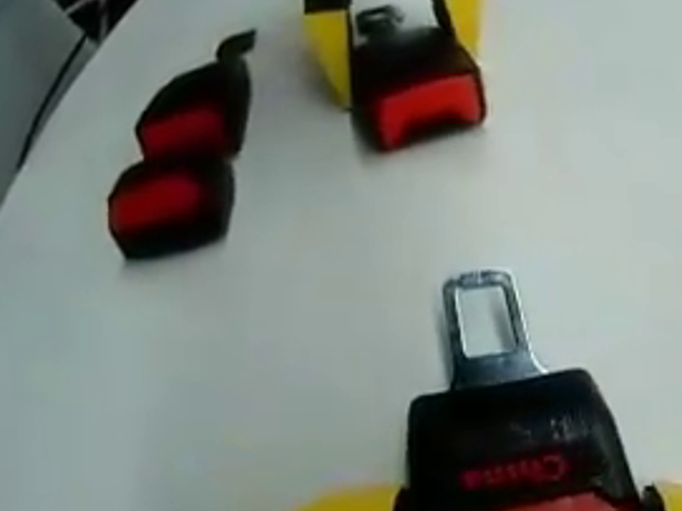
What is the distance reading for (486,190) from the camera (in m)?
0.20

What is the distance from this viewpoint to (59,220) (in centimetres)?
28.1

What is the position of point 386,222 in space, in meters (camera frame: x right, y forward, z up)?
(0.017, 0.202, 0.012)

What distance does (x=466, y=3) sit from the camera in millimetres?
232

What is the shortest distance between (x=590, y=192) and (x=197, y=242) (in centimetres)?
15.9

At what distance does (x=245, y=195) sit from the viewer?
0.24 metres

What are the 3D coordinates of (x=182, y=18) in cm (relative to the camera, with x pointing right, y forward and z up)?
(-16.8, 46.8, 22.2)

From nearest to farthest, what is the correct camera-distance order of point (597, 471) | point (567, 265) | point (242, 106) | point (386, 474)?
1. point (597, 471)
2. point (386, 474)
3. point (567, 265)
4. point (242, 106)

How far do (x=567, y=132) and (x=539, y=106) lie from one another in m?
0.02

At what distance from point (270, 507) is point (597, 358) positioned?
106mm

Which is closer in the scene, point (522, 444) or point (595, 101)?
point (522, 444)

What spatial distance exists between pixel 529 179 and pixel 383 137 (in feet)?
0.21

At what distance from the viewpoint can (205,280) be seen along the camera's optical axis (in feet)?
0.69

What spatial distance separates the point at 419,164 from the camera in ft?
0.72

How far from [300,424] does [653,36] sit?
0.930 feet

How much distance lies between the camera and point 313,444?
0.493 ft

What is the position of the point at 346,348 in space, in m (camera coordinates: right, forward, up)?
(0.001, 0.169, -0.029)

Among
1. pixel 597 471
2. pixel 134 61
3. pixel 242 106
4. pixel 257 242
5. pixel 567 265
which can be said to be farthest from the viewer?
pixel 134 61

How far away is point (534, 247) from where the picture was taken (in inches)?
6.88

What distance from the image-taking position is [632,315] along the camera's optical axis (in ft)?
0.48

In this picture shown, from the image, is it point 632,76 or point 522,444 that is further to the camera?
point 632,76

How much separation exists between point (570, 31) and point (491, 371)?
0.768ft

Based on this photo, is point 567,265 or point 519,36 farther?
point 519,36
